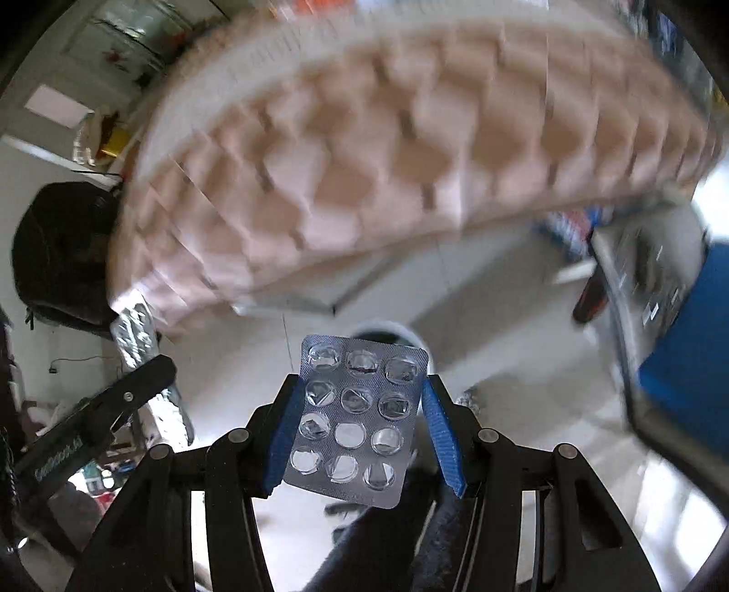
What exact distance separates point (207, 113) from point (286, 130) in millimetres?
161

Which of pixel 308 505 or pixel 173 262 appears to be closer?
pixel 173 262

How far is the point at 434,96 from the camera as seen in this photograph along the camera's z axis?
0.491ft

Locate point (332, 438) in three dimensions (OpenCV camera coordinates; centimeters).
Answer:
(-1.3, 5.2, 10.6)

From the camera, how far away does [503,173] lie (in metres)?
0.174

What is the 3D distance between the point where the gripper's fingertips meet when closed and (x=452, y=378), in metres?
0.746

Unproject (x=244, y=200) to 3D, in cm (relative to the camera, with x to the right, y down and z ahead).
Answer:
(-9.0, -8.4, 18.8)

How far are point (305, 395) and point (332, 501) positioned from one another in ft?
3.359

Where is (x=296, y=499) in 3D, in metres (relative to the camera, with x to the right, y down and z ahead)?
(-0.264, 0.753, 0.910)

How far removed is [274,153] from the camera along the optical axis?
0.603 ft

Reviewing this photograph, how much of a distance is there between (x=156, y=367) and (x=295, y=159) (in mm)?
163

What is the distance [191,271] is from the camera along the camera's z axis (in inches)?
9.07

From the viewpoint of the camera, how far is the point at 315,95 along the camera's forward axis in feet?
0.593

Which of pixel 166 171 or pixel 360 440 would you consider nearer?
pixel 360 440

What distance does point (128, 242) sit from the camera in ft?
0.816

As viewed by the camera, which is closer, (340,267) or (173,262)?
(173,262)

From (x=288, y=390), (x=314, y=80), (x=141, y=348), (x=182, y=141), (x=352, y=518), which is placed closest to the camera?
(x=288, y=390)

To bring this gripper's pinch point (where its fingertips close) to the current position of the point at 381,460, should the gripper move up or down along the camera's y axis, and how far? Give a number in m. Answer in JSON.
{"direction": "down", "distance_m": 0.025}

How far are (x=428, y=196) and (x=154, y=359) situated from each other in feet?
0.703

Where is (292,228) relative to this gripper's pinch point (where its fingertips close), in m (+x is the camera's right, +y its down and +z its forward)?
(-0.056, -0.100, 0.080)

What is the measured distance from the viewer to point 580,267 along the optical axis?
1.675 feet

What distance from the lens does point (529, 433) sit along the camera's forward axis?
71.0cm

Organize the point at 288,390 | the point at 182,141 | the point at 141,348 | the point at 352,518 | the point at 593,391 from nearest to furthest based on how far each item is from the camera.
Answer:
the point at 288,390, the point at 141,348, the point at 182,141, the point at 593,391, the point at 352,518

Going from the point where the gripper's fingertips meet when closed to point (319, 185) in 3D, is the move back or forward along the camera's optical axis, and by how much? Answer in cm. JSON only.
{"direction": "forward", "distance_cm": 4.6}

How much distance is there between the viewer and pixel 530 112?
0.129m

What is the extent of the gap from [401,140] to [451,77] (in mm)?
77

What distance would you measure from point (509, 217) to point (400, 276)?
0.641m
